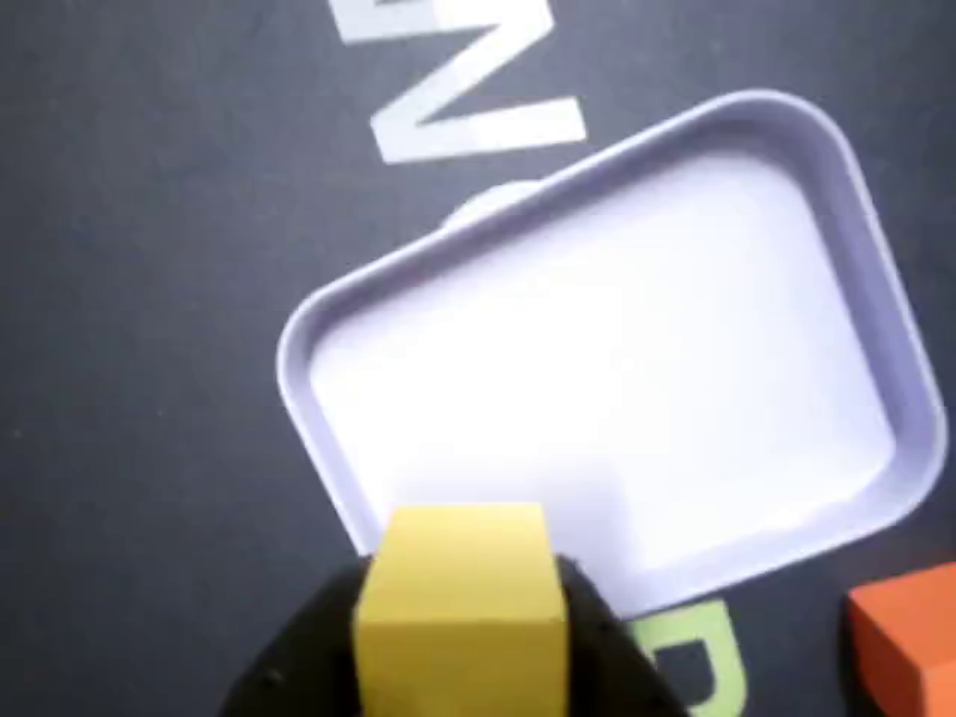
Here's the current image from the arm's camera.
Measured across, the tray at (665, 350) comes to 114 millimeters.
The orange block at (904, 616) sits 102 millimeters from the camera.
